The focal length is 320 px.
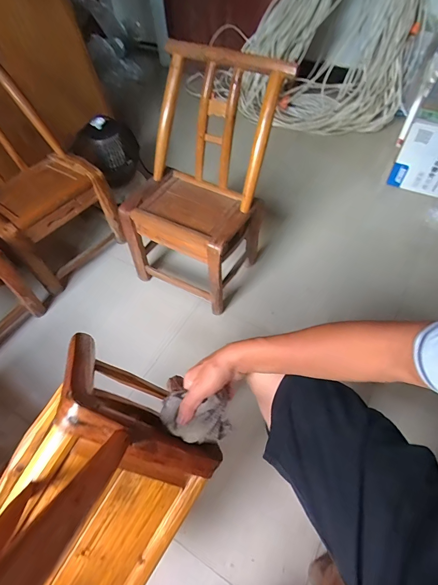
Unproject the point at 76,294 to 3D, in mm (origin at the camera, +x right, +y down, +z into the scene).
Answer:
(-511, 6, 1161)

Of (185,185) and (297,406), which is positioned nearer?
(297,406)

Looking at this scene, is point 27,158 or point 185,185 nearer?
point 185,185

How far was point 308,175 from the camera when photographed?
1979mm

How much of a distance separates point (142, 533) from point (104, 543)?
0.056 m

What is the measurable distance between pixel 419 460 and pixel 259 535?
0.498m

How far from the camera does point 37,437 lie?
0.556m

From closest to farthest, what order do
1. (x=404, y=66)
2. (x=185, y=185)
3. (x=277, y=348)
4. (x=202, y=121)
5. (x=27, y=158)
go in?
(x=277, y=348) < (x=202, y=121) < (x=185, y=185) < (x=27, y=158) < (x=404, y=66)

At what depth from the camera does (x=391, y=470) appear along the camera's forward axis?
1.396 feet

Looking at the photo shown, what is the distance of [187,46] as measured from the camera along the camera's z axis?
0.851m

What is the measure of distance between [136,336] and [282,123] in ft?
4.564

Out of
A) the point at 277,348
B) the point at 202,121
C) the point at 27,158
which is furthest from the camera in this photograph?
the point at 27,158

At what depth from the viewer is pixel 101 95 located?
57.81 inches

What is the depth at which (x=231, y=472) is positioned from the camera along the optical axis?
2.779ft

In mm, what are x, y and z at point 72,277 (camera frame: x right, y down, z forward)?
(-543, -55, 1205)

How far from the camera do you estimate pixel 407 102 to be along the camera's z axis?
1.673m

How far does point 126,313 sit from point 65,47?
3.538ft

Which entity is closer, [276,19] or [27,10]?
[27,10]

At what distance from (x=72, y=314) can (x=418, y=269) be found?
4.582ft

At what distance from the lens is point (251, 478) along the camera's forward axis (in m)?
0.841

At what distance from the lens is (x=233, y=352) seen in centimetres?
47.8

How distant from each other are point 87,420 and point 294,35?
182.5cm

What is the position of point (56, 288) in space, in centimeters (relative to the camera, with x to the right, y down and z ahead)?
(-57.4, -1.6, 114.8)
